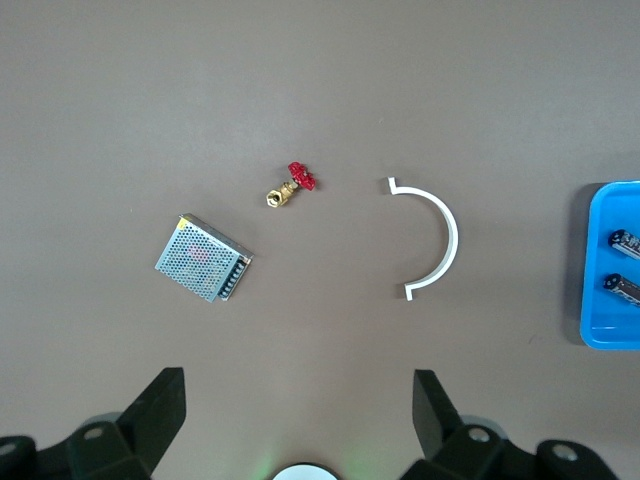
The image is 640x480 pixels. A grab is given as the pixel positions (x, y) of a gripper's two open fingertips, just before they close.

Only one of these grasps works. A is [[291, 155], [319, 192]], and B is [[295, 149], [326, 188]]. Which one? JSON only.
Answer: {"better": "A", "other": "slips"}

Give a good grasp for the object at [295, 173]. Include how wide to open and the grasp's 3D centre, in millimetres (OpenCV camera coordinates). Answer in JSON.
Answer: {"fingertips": [[293, 184], [313, 167]], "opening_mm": 42, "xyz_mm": [-31, -107, 609]}

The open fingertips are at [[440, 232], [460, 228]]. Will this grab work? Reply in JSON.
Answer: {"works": true}

